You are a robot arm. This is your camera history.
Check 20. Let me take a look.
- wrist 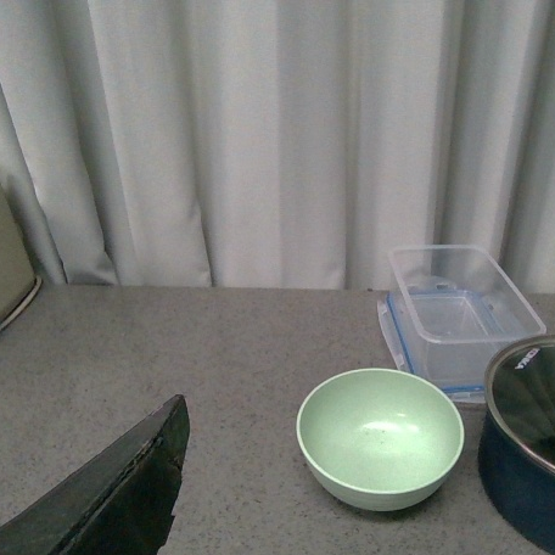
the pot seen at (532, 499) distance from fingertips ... 301 millimeters
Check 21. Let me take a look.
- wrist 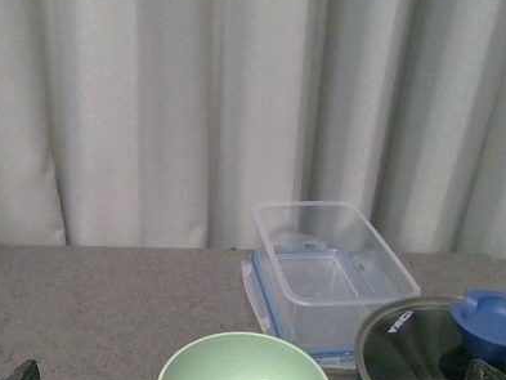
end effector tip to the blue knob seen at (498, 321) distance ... 311 millimeters
